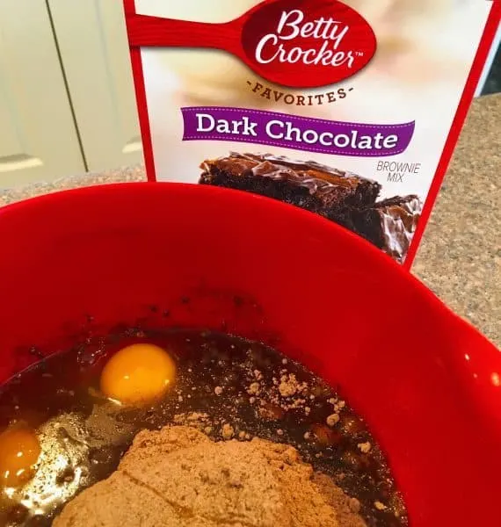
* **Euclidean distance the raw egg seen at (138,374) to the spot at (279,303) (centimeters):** 8.1
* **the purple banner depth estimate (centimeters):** 43.5
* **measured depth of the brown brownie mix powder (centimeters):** 42.9
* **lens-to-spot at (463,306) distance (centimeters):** 49.1
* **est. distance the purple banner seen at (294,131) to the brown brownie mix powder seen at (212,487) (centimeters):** 16.7
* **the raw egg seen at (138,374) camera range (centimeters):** 48.1
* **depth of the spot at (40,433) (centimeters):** 46.7
